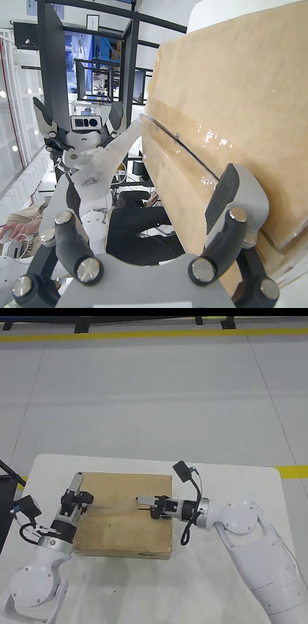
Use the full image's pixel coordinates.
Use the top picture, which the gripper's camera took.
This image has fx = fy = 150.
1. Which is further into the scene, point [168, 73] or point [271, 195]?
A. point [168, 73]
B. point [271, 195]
A.
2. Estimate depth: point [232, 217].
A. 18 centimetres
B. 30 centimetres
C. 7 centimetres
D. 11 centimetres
C.
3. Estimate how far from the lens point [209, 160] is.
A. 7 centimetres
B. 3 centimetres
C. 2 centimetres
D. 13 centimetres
D.
